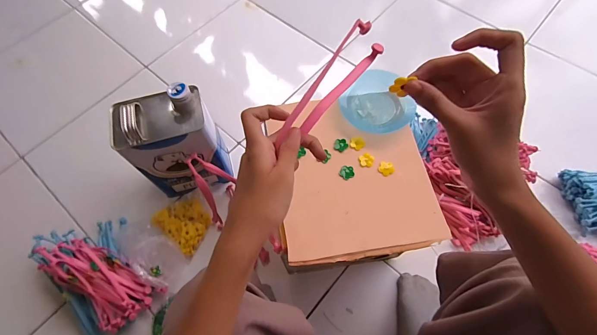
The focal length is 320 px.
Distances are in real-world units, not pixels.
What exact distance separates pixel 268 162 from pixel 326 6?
0.90m

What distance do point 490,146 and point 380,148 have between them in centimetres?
28.9

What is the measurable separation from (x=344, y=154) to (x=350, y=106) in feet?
0.30

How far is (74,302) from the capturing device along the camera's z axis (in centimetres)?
60.8

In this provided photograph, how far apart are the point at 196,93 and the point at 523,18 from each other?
1.17 m

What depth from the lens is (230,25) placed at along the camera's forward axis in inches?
40.87

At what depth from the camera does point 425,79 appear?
25.7cm

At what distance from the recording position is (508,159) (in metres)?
0.24

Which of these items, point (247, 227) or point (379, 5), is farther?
point (379, 5)

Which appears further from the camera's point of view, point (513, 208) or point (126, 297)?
point (126, 297)

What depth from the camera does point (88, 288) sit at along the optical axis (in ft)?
1.95

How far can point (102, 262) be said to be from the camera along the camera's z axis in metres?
0.62

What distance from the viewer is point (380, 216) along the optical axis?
1.592ft

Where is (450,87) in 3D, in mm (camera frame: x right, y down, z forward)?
(130, -68, 274)

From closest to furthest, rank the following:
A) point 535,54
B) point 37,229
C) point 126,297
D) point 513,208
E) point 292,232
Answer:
1. point 513,208
2. point 292,232
3. point 126,297
4. point 37,229
5. point 535,54

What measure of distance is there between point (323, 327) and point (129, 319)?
36.7 cm

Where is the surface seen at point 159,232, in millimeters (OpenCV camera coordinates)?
(-297, 139, 690)

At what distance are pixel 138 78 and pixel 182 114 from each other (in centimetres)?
45.4

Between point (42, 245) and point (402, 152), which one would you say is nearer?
point (402, 152)

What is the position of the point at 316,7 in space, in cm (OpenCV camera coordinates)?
(5.7, -50.0, 100.8)

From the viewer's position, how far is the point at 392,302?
63.9 cm

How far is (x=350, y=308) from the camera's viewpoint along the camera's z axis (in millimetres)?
646

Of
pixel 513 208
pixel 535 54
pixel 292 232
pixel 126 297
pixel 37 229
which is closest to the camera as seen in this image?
pixel 513 208
